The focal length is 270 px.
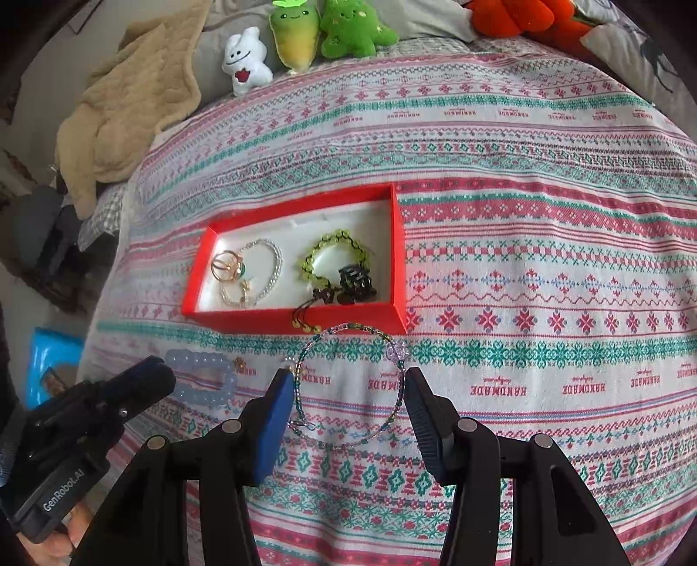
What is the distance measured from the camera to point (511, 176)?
0.200 m

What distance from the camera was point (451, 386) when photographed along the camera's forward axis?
0.167 m

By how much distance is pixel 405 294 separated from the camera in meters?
0.199

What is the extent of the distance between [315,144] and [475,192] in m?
0.201

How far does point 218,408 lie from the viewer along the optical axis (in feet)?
0.711

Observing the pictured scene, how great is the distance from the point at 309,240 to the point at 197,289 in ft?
0.374

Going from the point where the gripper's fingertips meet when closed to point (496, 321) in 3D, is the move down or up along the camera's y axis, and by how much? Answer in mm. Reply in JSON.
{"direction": "up", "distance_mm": 26}

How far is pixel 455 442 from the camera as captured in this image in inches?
2.79

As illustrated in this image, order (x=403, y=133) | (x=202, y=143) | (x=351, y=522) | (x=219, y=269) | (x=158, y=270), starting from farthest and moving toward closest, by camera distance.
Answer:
(x=202, y=143) > (x=158, y=270) > (x=403, y=133) > (x=219, y=269) > (x=351, y=522)

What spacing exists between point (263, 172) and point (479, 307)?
288 mm

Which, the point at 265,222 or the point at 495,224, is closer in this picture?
the point at 495,224

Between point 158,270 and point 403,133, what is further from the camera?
point 158,270

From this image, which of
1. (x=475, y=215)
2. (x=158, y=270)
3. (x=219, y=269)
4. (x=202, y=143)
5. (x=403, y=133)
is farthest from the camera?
(x=202, y=143)

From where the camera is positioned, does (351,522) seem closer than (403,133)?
Yes

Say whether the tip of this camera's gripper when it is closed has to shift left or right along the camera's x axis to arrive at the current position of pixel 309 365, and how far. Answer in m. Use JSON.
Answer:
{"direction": "left", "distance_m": 0.033}

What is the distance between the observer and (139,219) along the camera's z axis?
0.421m

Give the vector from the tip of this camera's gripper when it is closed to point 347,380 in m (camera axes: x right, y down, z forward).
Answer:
(-0.003, 0.019, 0.065)

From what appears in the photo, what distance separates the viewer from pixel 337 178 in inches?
9.92

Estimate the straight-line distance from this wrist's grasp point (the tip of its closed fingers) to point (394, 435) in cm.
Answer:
7.2

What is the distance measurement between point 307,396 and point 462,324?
130 millimetres

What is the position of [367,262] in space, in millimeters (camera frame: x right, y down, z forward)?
(12, -30, 182)

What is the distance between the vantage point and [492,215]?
0.198 m

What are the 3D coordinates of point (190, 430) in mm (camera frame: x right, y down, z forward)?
(-157, 122, 209)

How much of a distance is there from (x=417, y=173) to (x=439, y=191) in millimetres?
29

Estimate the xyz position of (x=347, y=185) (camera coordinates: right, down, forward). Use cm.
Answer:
(-0.2, -12.0, 24.7)

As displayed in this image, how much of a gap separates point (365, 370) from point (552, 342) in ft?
0.465

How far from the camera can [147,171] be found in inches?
18.20
